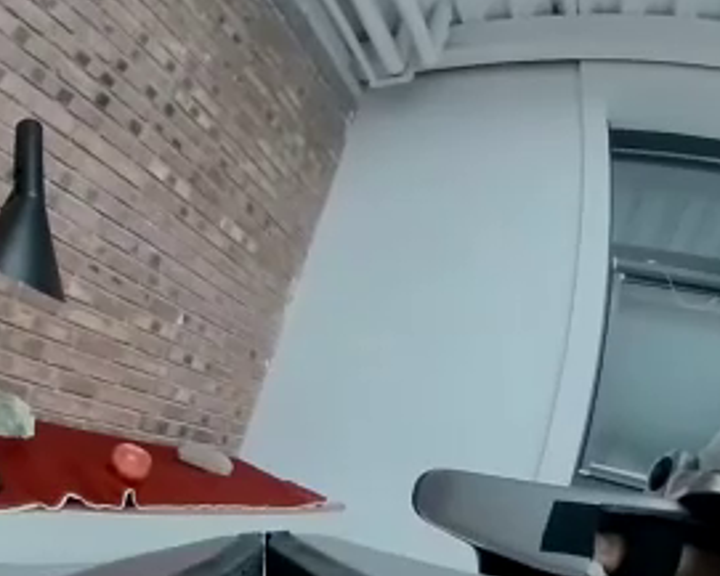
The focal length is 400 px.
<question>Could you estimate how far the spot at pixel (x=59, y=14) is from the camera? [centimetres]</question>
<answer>71.6 centimetres.</answer>
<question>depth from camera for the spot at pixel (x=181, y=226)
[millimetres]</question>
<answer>1130 millimetres.</answer>
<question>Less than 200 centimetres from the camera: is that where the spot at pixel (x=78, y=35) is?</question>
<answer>Yes.</answer>
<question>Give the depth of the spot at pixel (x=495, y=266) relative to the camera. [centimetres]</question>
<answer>143.5 centimetres.</answer>
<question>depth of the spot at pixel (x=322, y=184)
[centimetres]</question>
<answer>180.6 centimetres.</answer>
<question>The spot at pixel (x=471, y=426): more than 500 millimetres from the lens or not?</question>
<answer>Yes.</answer>
